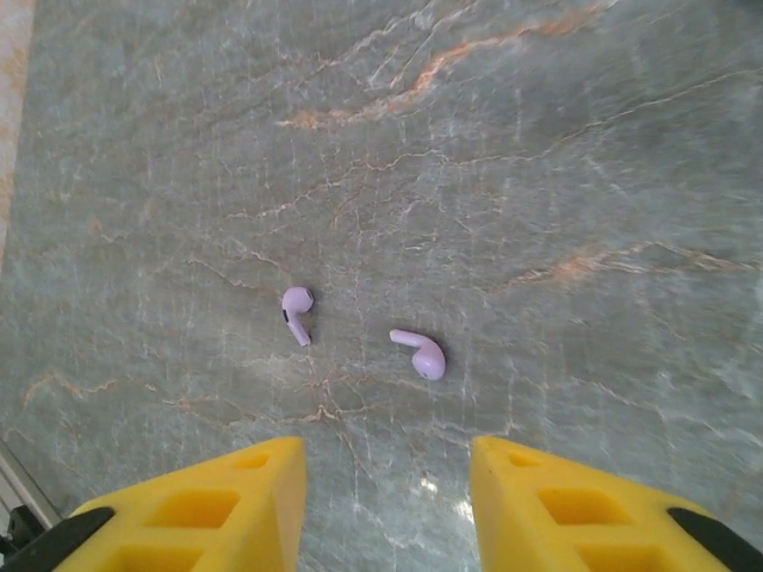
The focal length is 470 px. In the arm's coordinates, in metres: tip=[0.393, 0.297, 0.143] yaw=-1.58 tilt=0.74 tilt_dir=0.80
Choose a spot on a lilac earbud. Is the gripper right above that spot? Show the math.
Lilac earbud: at (430, 358)
Spot straight below the gripper: (546, 372)
Error right in the image ≈ -0.049 m
Error up in the image ≈ 0.005 m
Image right, in the arm's axes = (cos(yaw), sin(yaw)) = (cos(-1.58), sin(-1.58)) = (-0.009, -1.000)
Image up, in the arm's axes = (-sin(yaw), cos(yaw)) = (1.000, -0.009)
Move = error right × image right + error up × image up = -0.049 × (-0.009, -1.000) + 0.005 × (1.000, -0.009) = (0.005, 0.049) m
Target = tip + move = (0.393, 0.297) + (0.005, 0.049) = (0.398, 0.346) m
Distance to move = √(0.005² + 0.049²) = 0.049 m
Lined up (within 0.02 m)? 0.049 ≥ 0.02, so no
